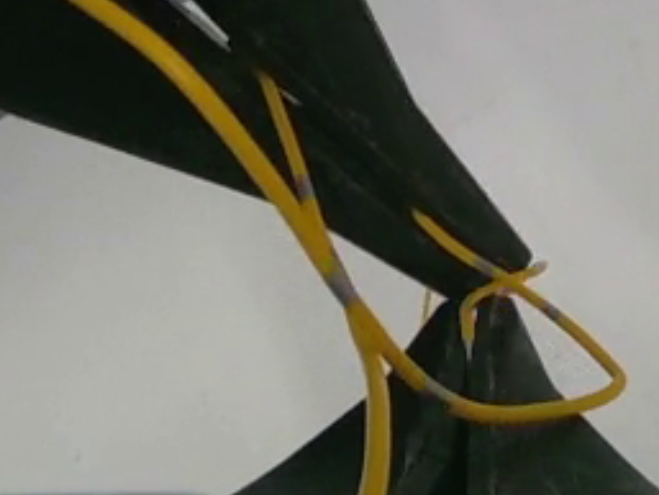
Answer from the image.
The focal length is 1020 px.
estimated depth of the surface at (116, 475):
37.5 cm
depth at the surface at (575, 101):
36.3 cm
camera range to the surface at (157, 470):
36.6 cm
